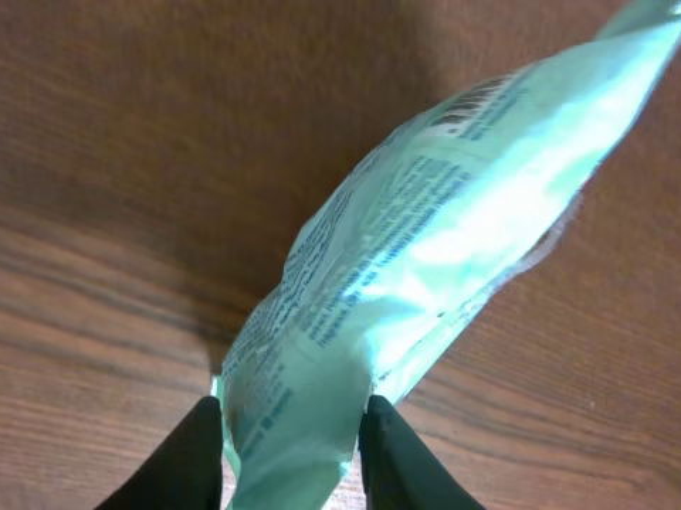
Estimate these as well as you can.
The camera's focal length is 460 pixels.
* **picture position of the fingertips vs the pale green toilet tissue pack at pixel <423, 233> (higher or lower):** Lower.
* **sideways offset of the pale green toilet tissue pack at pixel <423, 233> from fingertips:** Right: 26 millimeters.
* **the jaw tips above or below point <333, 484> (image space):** Above.
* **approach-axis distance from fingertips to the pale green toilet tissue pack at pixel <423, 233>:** 8 millimeters.
